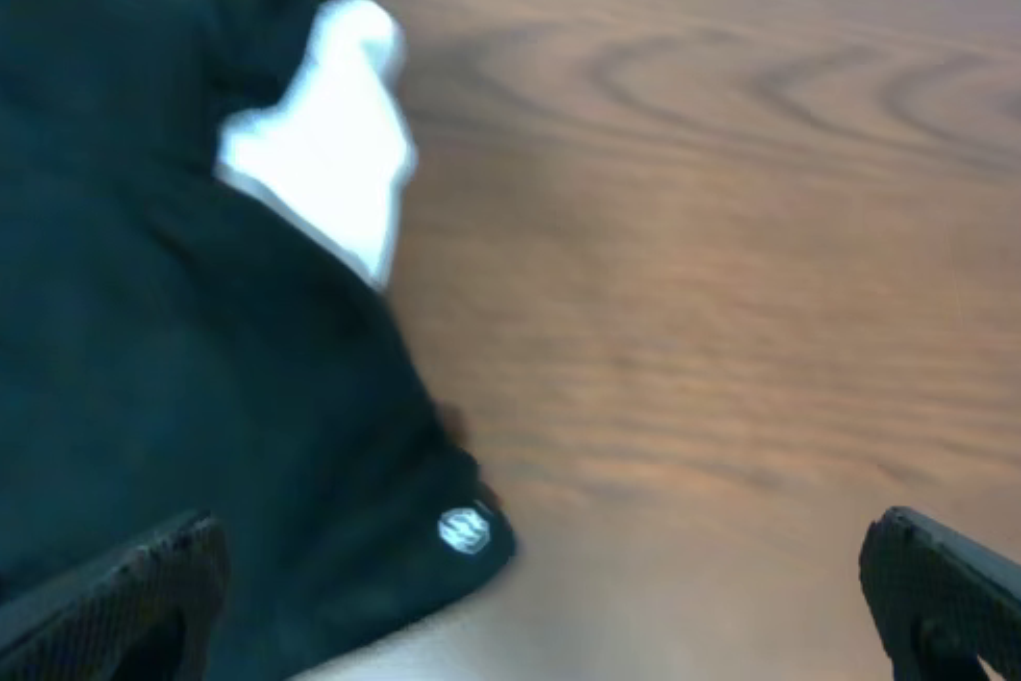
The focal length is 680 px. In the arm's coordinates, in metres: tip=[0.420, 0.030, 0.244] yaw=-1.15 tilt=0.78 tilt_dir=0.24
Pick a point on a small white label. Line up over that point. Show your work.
Small white label: pixel (463, 525)
Where the gripper would land: (459, 528)
Error right in the image ~ 0.002 m
Error up in the image ~ 0.001 m
Image right, in the arm's axes = (cos(yaw), sin(yaw)) = (cos(-1.15), sin(-1.15)) = (0.408, -0.913)
Image up, in the arm's axes = (-sin(yaw), cos(yaw)) = (0.913, 0.408)
Move = error right * image right + error up * image up = 0.002 * (0.408, -0.913) + 0.001 * (0.913, 0.408) = (0.002, -0.001) m
New position = tip + move = (0.420, 0.030) + (0.002, -0.001) = (0.422, 0.029) m
Distance to move = sqrt(0.002**2 + (-0.001)**2) = 0.002 m
Lined up before moving (within 0.02 m)? 0.002 < 0.02, so yes
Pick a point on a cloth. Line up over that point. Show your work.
Cloth: pixel (332, 128)
Where the gripper would land: (459, 528)
Error right in the image ~ -0.074 m
Error up in the image ~ 0.193 m
Image right, in the arm's axes = (cos(yaw), sin(yaw)) = (cos(-1.15), sin(-1.15)) = (0.408, -0.913)
Image up, in the arm's axes = (-sin(yaw), cos(yaw)) = (0.913, 0.408)
Move = error right * image right + error up * image up = -0.074 * (0.408, -0.913) + 0.193 * (0.913, 0.408) = (0.146, 0.146) m
New position = tip + move = (0.420, 0.030) + (0.146, 0.146) = (0.566, 0.176) m
Distance to move = sqrt(0.146**2 + 0.146**2) = 0.206 m
Lined up before moving (within 0.02 m)? 0.206 >= 0.02, so no
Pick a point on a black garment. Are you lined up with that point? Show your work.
Black garment: pixel (142, 361)
Where the gripper would land: (459, 528)
Error right in the image ~ -0.130 m
Error up in the image ~ 0.062 m
Image right, in the arm's axes = (cos(yaw), sin(yaw)) = (cos(-1.15), sin(-1.15)) = (0.408, -0.913)
Image up, in the arm's axes = (-sin(yaw), cos(yaw)) = (0.913, 0.408)
Move = error right * image right + error up * image up = -0.130 * (0.408, -0.913) + 0.062 * (0.913, 0.408) = (0.004, 0.144) m
New position = tip + move = (0.420, 0.030) + (0.004, 0.144) = (0.424, 0.174) m
Distance to move = sqrt(0.004**2 + 0.144**2) = 0.144 m
Lined up (within 0.02 m)? 0.144 >= 0.02, so no
